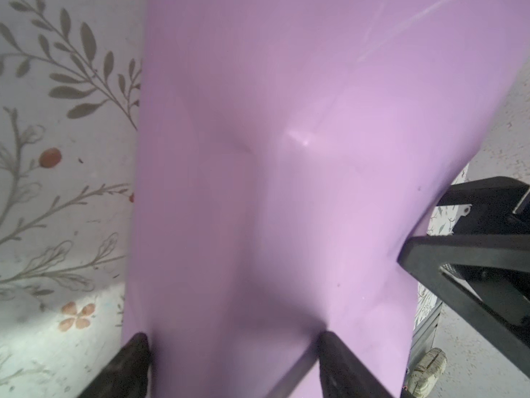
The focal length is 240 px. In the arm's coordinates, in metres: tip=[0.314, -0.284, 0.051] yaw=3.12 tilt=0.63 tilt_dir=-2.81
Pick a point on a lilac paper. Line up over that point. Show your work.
Lilac paper: pixel (320, 105)
Where the gripper would land: (234, 347)
Gap right in the image ≈ 0.007 m
Gap up in the image ≈ 0.080 m
Image right, in the arm's axes = (cos(yaw), sin(yaw)) = (cos(3.12), sin(3.12)) = (-1.000, 0.022)
Image up, in the arm's axes = (-sin(yaw), cos(yaw)) = (-0.022, -1.000)
Move = gap right * image right + gap up * image up = 0.007 * (-1.000, 0.022) + 0.080 * (-0.022, -1.000) = (-0.009, -0.080) m
Target = tip + move = (0.314, -0.284) + (-0.009, -0.080) = (0.305, -0.364) m
Length of the move = sqrt((-0.009)^2 + (-0.080)^2) = 0.081 m
Lined up before the move (within 0.02 m)? 0.081 >= 0.02, so no
